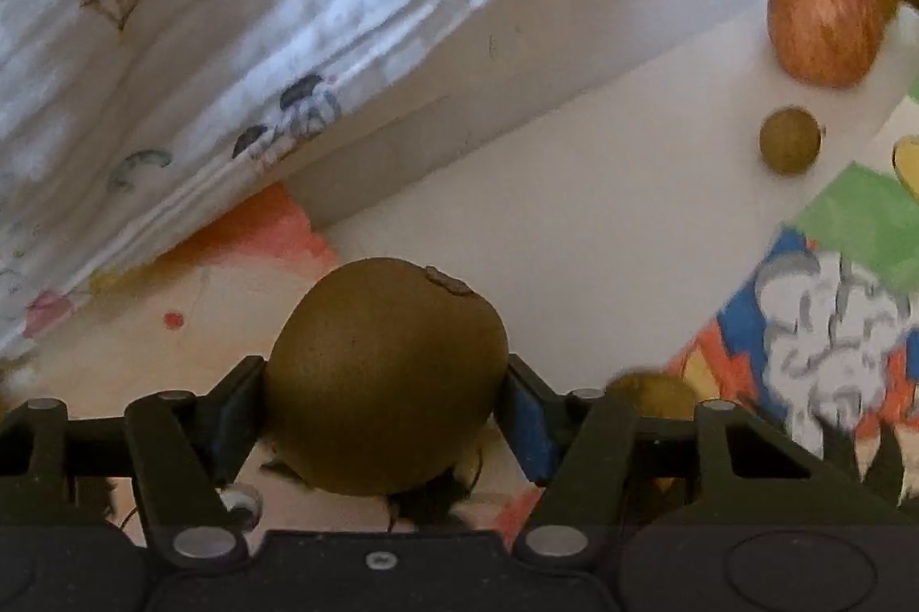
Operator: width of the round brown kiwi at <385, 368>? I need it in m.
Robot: 0.048 m
